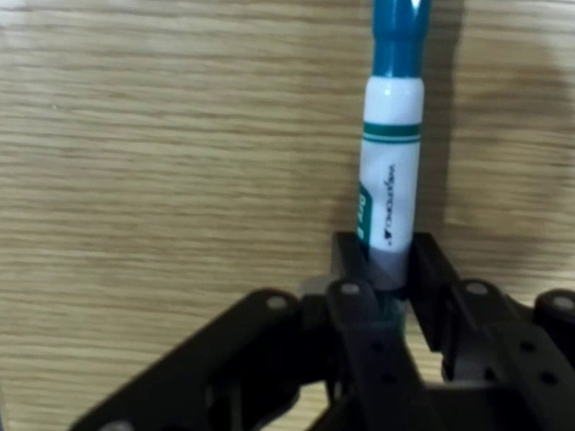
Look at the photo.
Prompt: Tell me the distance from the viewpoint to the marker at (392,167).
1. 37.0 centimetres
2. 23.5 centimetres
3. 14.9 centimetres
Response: 3. 14.9 centimetres

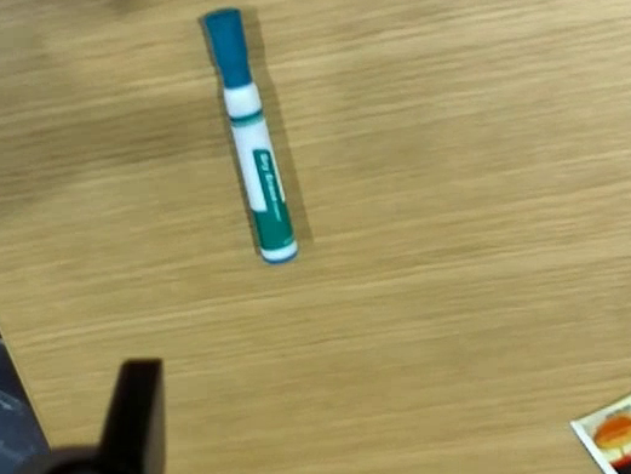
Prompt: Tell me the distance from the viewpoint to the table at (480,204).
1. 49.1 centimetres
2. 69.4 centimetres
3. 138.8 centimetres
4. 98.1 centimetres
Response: 1. 49.1 centimetres

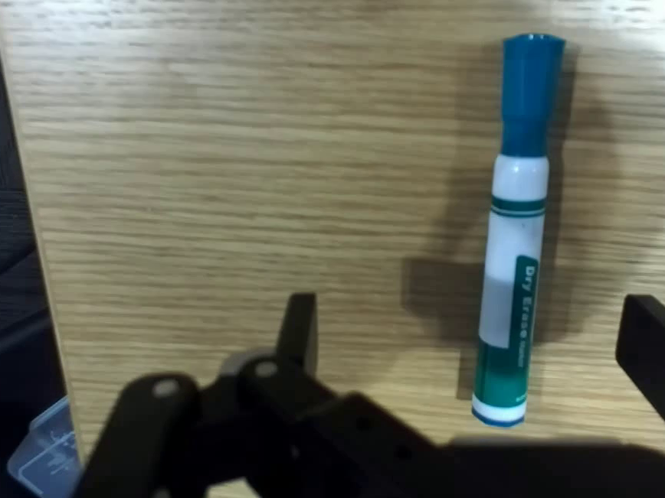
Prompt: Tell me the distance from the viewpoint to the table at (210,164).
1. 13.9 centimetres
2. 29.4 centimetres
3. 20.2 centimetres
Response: 3. 20.2 centimetres

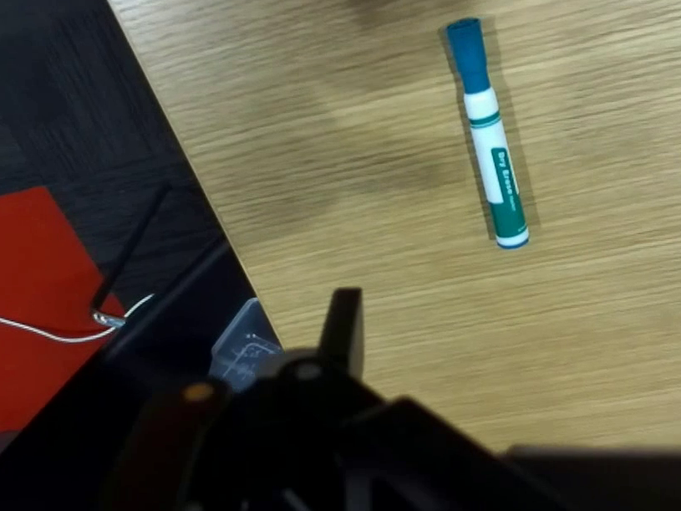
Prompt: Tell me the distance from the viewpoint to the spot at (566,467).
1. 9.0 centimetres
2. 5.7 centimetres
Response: 1. 9.0 centimetres

